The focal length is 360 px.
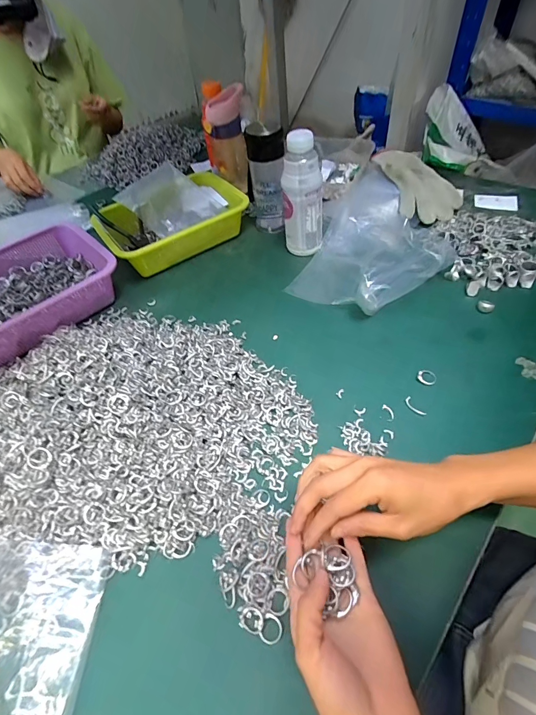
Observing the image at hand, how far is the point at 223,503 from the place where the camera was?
1.277 feet

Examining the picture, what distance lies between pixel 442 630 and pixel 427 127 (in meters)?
1.779

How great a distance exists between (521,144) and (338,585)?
6.579 ft

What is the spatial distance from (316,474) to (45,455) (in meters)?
0.286

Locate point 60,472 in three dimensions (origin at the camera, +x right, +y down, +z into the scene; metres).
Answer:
(-0.221, 0.122, 0.386)

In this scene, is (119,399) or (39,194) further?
(39,194)

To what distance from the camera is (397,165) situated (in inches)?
27.67

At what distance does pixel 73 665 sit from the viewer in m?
0.315

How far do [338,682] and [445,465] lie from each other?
0.170m

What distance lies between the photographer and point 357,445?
0.421m

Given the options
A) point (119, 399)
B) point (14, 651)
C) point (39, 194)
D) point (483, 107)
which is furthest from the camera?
point (483, 107)

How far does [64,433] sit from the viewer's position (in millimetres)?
402

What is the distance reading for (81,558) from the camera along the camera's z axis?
1.175ft

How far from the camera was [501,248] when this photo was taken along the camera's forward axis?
615mm

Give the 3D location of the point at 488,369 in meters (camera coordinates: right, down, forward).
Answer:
(0.292, 0.016, 0.477)

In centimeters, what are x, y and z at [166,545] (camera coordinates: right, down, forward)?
(-10.1, 18.9, 36.3)

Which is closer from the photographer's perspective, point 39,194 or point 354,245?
point 354,245

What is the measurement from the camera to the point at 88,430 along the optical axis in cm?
41.2

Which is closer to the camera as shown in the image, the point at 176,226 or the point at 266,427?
the point at 266,427

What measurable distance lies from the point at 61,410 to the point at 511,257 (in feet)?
2.297

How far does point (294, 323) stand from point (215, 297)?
0.151 metres

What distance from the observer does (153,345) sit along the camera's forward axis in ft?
1.696

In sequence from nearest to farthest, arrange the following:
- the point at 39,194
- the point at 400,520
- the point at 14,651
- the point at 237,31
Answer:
1. the point at 400,520
2. the point at 14,651
3. the point at 39,194
4. the point at 237,31
